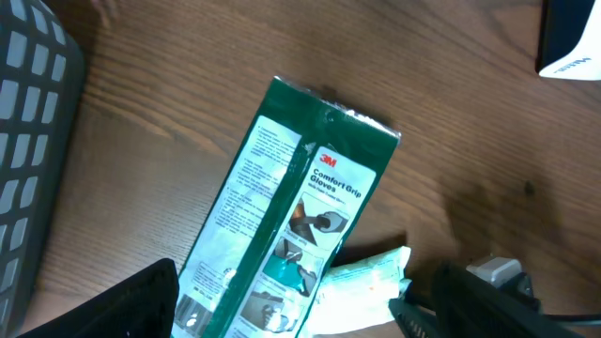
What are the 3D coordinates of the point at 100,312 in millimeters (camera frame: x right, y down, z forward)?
(-44, 31, 65)

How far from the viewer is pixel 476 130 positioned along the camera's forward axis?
333 mm

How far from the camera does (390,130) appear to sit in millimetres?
322

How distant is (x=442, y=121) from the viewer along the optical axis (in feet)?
1.081

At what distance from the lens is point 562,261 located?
34.7 cm

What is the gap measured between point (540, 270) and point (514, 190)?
0.327 feet

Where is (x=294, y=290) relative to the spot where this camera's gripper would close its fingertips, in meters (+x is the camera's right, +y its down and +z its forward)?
(-0.007, 0.083, 0.199)

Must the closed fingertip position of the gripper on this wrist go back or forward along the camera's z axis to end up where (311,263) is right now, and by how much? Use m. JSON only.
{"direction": "forward", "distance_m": 0.199}

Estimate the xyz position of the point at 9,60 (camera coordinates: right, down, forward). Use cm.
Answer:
(-19.2, -7.1, 19.8)

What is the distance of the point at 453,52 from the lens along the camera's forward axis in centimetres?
32.7

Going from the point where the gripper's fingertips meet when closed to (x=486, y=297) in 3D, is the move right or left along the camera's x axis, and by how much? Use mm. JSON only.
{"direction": "right", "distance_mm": 43}

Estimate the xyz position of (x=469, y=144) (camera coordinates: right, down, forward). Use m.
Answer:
(0.183, -0.028, 0.333)

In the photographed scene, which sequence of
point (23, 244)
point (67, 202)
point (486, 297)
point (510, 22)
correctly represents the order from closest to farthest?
1. point (486, 297)
2. point (23, 244)
3. point (67, 202)
4. point (510, 22)

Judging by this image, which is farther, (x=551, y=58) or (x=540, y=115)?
(x=540, y=115)

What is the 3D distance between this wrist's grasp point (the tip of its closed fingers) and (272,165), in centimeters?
21.9

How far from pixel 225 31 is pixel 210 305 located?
0.279 meters

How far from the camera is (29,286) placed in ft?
0.982

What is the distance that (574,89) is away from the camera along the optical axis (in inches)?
13.34

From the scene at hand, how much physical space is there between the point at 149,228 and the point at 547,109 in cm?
45.2

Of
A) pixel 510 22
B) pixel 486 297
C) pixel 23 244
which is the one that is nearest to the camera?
pixel 486 297

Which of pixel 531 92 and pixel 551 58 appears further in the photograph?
pixel 531 92

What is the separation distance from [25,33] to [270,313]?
295 mm

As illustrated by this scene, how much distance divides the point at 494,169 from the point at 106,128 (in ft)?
1.359

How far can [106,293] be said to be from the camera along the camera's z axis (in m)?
0.071

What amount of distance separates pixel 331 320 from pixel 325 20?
1.002 feet

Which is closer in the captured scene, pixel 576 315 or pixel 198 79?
pixel 198 79

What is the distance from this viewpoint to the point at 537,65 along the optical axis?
33.4 centimetres
